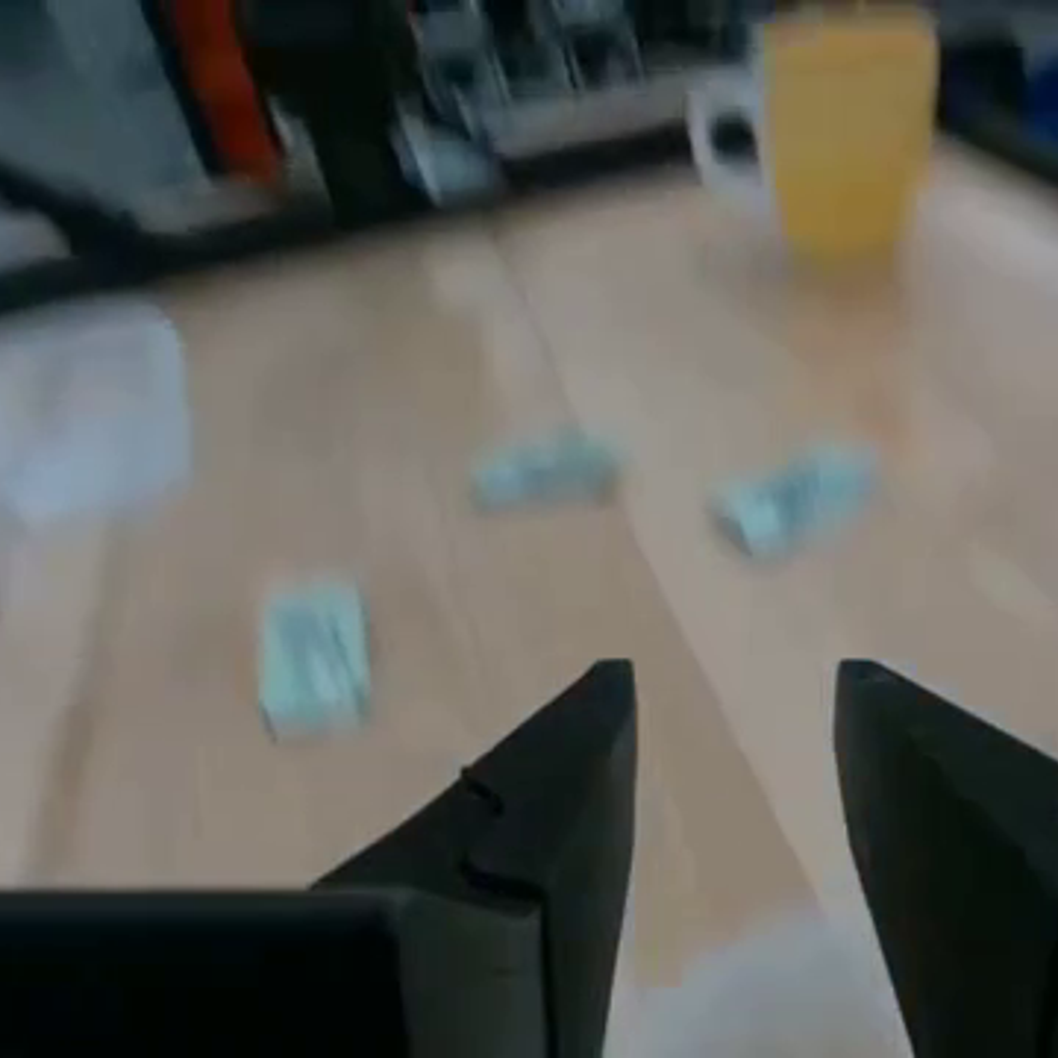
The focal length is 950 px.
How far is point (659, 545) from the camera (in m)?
0.329
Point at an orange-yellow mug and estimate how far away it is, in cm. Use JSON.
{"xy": [833, 89], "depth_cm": 41.5}
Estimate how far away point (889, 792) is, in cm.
8.7
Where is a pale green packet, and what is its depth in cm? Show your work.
Pixel: (318, 680)
Opposite edges: (260, 659), (365, 659)
Span in the image = 365 − 260 = 105 px
Real span ≈ 3.5 cm
Depth = focal length × real span / span in the image = 950 × 3.5 / 105 = 31.7 cm
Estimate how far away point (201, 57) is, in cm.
210.3
